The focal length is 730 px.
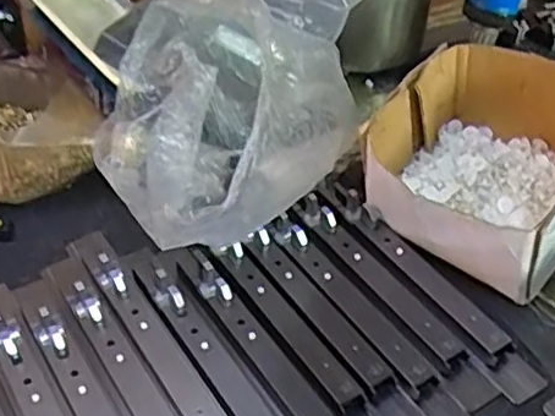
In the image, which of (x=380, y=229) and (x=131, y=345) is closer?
(x=131, y=345)

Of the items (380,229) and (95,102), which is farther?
(95,102)

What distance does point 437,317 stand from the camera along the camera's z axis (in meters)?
0.431

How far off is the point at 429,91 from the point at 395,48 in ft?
0.454

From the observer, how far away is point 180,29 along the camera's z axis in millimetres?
492

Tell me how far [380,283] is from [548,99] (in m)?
0.182

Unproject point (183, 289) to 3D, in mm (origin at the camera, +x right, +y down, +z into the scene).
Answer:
(-56, 49, 438)

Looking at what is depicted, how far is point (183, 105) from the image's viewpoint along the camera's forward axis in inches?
18.50

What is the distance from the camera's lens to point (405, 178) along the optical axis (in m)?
0.522

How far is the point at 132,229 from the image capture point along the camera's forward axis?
0.494 metres

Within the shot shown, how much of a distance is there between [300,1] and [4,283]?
32.3 cm

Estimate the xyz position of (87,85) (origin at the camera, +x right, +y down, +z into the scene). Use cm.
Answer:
(-14.6, -9.4, 56.5)

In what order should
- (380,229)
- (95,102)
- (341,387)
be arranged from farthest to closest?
1. (95,102)
2. (380,229)
3. (341,387)

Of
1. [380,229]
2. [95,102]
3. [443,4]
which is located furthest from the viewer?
[443,4]

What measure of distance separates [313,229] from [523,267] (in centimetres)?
13.8

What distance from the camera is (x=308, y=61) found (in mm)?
481

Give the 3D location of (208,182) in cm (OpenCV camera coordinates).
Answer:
(-4.6, -1.7, 49.1)

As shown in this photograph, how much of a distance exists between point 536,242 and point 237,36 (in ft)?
0.854

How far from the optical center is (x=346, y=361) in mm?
401

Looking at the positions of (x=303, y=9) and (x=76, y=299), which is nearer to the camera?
(x=76, y=299)

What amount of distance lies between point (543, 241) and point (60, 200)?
31.8 centimetres

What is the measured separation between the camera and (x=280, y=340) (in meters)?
0.421

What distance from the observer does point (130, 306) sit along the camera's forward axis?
429 mm
